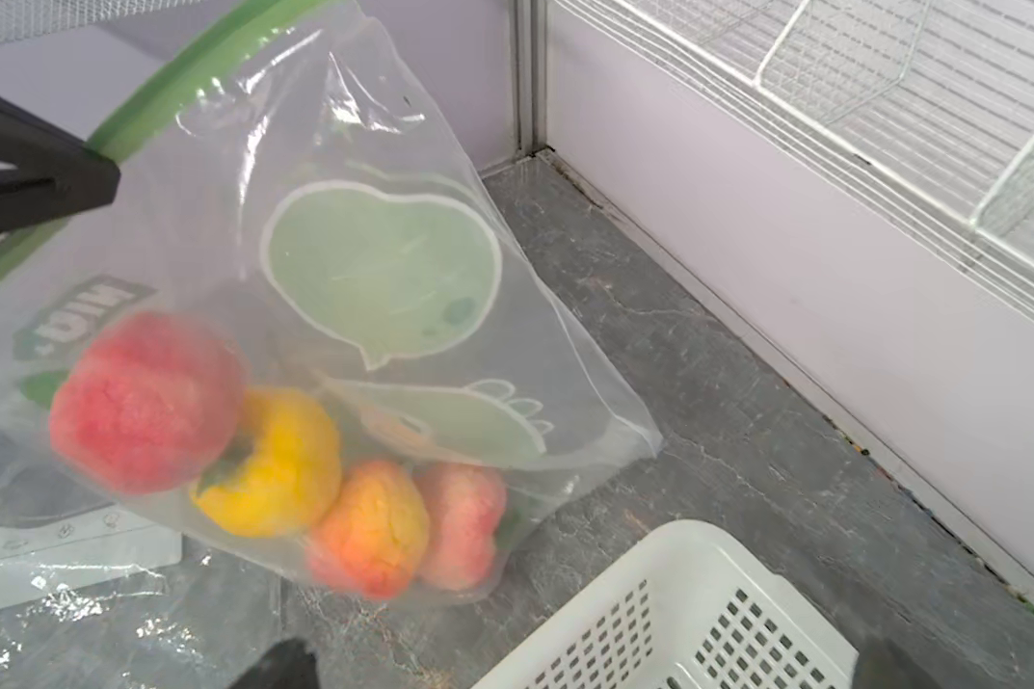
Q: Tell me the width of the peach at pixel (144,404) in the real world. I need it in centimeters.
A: Around 6.4 cm across.
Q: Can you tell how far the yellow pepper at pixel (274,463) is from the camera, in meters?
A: It's roughly 0.298 m from the lens.
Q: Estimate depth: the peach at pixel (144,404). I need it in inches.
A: Around 10.0 in.
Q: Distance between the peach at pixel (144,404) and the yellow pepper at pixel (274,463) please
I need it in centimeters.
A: Best guess: 6.2 cm.
